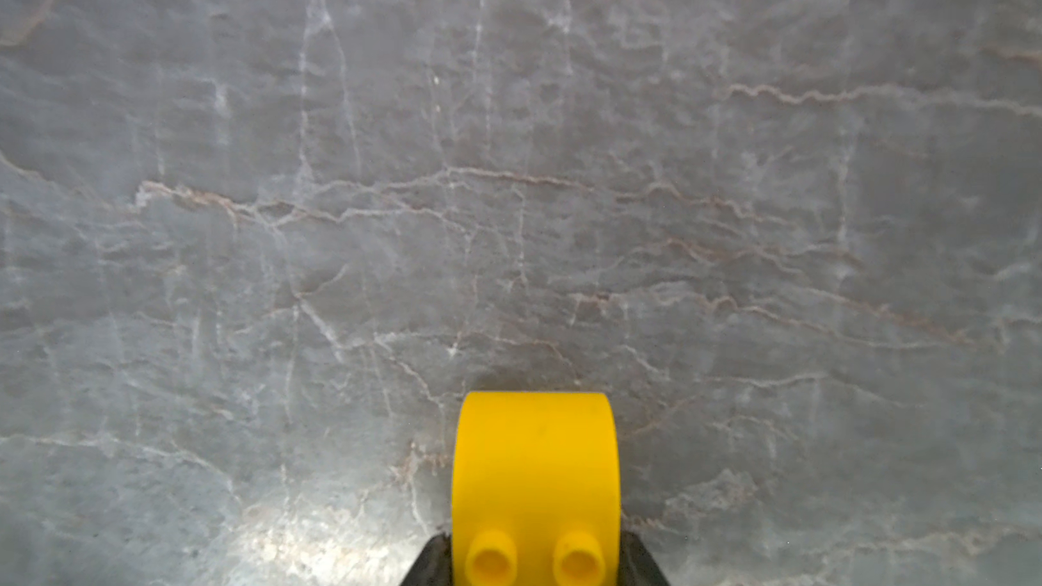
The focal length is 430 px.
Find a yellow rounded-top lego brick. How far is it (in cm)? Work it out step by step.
Pixel: (536, 464)
Edge pixels: (452, 544), (617, 544)
Size in the image = 617 − 452 = 165 px
True size ≈ 3.1 cm
Depth = focal length × true size / size in the image = 430 × 3.1 / 165 = 8.1 cm
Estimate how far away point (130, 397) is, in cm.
9.8
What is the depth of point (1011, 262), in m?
0.093
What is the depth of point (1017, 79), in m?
0.088
